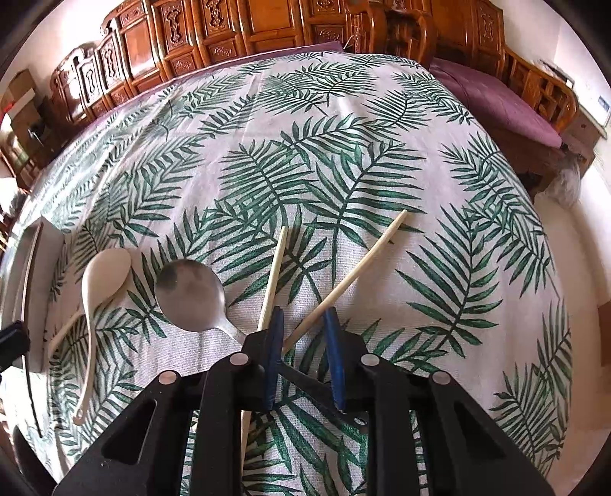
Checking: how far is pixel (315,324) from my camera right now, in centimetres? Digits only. 12.8
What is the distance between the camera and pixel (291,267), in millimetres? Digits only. 145
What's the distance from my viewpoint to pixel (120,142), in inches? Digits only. 11.1
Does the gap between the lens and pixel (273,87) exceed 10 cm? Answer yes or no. yes
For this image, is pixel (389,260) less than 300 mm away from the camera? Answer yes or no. yes
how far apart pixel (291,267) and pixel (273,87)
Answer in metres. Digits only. 0.284
